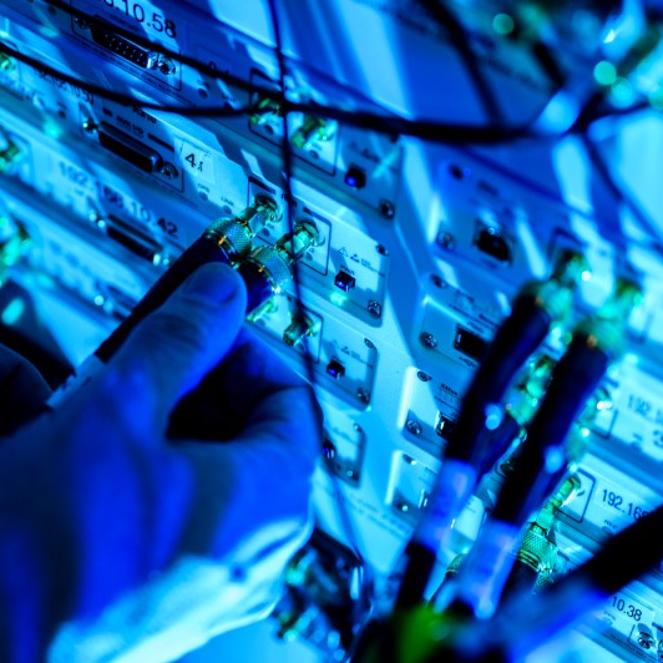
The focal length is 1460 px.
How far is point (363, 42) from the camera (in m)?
0.38
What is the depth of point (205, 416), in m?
0.45
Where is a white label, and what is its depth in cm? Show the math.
Location: (445, 504)
Edge pixels: (426, 547), (464, 462)
Span in pixels = √((464 − 426)² + (547 − 462)²) = 93 px
Physical span ≈ 2.5 cm
Distance from the camera = focal length × physical span / span in pixels = 1460 × 2.5 / 93 = 39.2 cm
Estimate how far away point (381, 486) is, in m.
0.50
